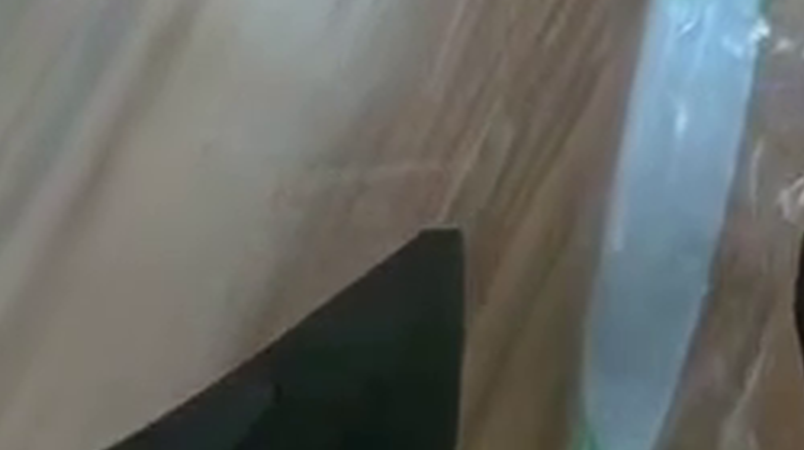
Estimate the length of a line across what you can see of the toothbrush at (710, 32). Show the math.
Real span ≈ 1.2 cm
Endpoints: (648, 21), (755, 41)
Apparent span = √((755 − 648)² + (41 − 21)²) = 109 px
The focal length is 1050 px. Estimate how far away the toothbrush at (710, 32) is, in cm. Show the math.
Distance from the camera = focal length × real span ÷ apparent span = 1050 × 1.2 ÷ 109 = 11.6 cm
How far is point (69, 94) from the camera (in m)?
0.114
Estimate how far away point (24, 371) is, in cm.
11.1
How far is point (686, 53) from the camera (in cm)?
11.1
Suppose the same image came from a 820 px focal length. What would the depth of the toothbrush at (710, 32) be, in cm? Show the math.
Distance from the camera = focal length × real span ÷ apparent span = 820 × 1.2 ÷ 109 = 9.0 cm
